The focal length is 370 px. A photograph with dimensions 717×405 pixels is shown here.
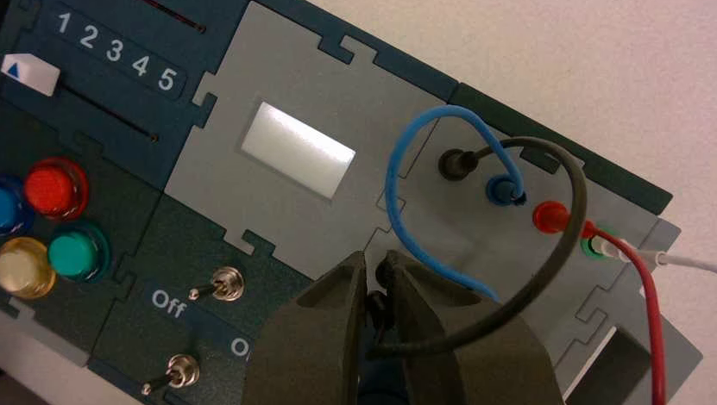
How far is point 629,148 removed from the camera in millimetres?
230

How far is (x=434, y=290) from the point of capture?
0.10 m

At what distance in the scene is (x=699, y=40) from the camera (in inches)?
8.60

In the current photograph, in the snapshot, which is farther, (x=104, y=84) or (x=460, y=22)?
(x=460, y=22)

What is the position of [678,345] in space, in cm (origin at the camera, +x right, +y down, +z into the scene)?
(13.6, 6.1, 15.7)

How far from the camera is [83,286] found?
18.6 centimetres

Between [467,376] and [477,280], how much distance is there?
0.325ft

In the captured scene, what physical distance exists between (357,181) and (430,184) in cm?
3.2

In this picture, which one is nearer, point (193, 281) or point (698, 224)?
point (193, 281)

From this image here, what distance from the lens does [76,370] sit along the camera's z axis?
0.29 metres

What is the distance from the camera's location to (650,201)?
0.496 feet

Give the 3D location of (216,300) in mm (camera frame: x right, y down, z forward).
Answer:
(-70, 48, 179)

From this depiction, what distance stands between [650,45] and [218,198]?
0.26 meters

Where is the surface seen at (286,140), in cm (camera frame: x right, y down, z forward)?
(-3.3, -2.8, 16.7)

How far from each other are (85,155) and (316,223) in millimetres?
120

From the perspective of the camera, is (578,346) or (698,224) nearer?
(578,346)

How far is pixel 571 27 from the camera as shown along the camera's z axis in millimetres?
226

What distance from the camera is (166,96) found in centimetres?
17.0

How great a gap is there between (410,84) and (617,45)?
0.517ft

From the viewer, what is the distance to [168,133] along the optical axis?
17.2cm

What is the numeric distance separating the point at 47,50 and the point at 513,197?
22.7 cm
